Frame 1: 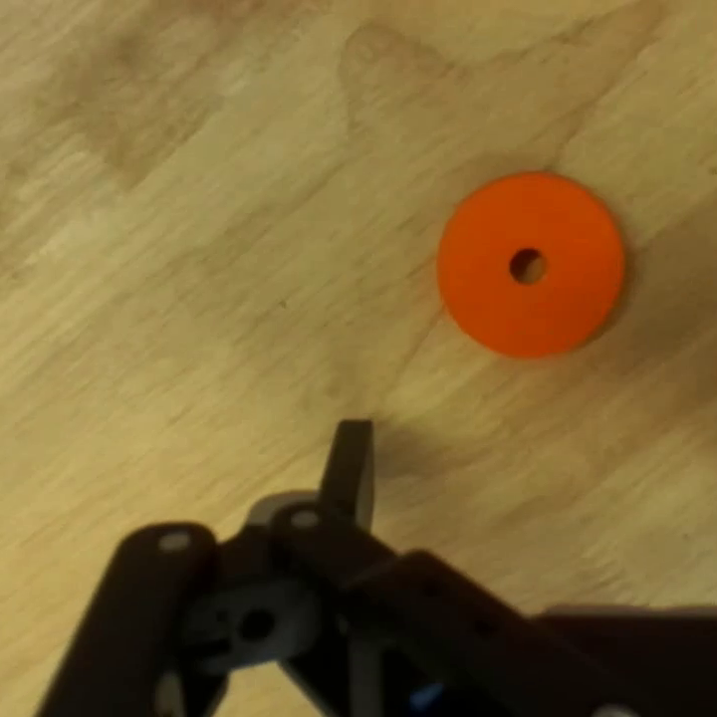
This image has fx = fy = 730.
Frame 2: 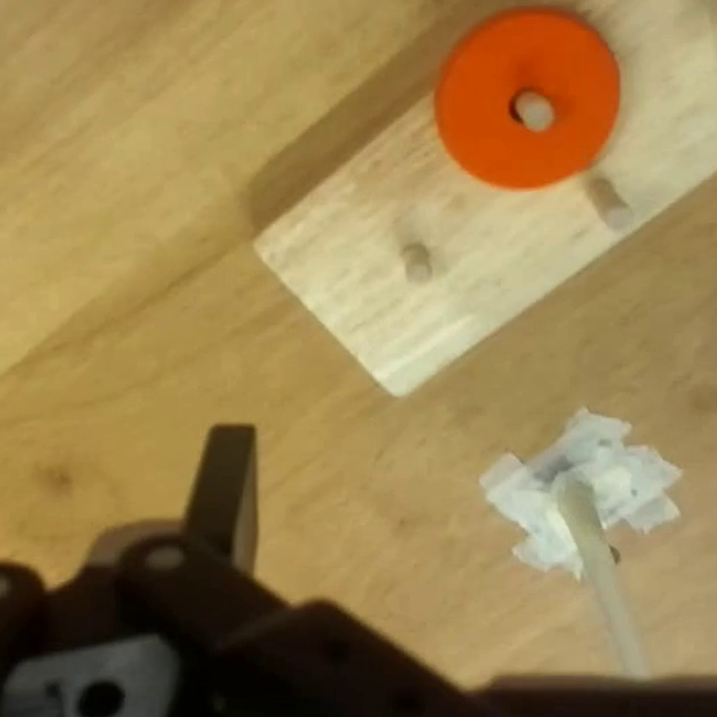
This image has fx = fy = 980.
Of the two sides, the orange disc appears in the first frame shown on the right.
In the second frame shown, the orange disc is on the right.
